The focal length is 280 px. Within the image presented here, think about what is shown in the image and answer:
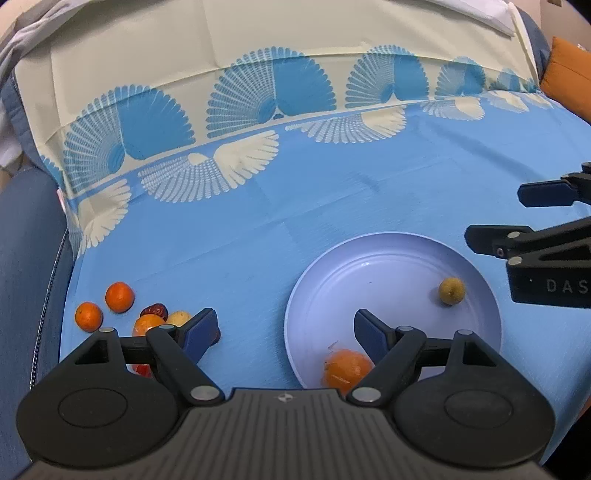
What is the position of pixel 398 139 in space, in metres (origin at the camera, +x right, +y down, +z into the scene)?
(0.208, -0.201, 0.460)

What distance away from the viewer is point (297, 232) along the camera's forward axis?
0.34m

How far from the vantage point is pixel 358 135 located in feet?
1.59

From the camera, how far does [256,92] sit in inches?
18.68

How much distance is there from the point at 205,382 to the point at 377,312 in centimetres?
21.5

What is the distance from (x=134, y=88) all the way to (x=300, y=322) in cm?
48.1

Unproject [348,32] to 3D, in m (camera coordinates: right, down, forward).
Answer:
(0.134, -0.470, 0.456)

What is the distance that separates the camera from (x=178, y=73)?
0.40 meters

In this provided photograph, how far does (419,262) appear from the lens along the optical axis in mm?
272

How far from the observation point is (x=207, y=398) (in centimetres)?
5.8

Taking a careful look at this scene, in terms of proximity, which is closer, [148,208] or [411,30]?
[148,208]

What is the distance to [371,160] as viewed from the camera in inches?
16.71

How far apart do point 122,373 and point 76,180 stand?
1.708 feet

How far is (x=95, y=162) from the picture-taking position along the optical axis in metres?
0.41

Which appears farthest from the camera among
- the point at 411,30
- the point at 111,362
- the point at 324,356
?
the point at 411,30

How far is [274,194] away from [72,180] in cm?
39.7

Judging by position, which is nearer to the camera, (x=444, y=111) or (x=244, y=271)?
(x=244, y=271)

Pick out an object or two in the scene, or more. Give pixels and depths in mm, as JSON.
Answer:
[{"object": "plate", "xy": [369, 259], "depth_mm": 285}, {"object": "orange", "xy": [347, 367], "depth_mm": 182}]
